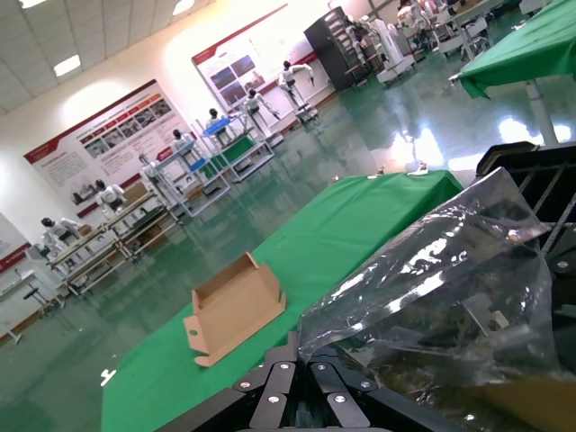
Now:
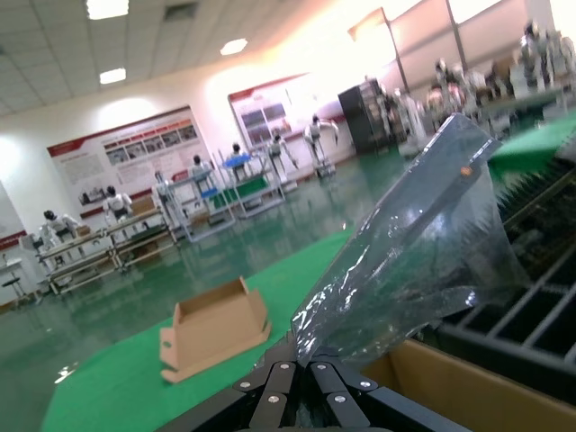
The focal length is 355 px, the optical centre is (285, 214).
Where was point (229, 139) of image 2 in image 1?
[203, 106]
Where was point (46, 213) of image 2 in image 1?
[43, 221]
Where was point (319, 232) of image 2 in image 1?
[315, 179]
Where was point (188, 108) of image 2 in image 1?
[154, 82]
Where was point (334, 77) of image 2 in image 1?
[297, 14]
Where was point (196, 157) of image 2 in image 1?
[175, 131]
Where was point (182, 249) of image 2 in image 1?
[185, 226]
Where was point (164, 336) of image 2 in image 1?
[188, 325]
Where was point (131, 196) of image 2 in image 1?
[122, 185]
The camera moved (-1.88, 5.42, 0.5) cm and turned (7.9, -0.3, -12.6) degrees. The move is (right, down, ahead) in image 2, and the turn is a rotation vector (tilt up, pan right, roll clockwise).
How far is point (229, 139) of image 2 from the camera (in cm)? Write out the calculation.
Same point in image 1: (203, 106)
Lens distortion: small
Corrected for the turn = (203, 106) rotated by (-7.9, 0.3, 12.6) degrees = (227, 143)
Disparity in y = 143 - 139 = 4 px, too small to triangulate
Depth ≈ 908.6 cm
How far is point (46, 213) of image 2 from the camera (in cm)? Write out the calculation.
Same point in image 1: (43, 221)
Lens distortion: small
Corrected for the turn = (43, 221) rotated by (-7.9, 0.3, 12.6) degrees = (44, 217)
Disparity in y = 217 - 213 = 4 px, too small to triangulate
Depth ≈ 658.3 cm
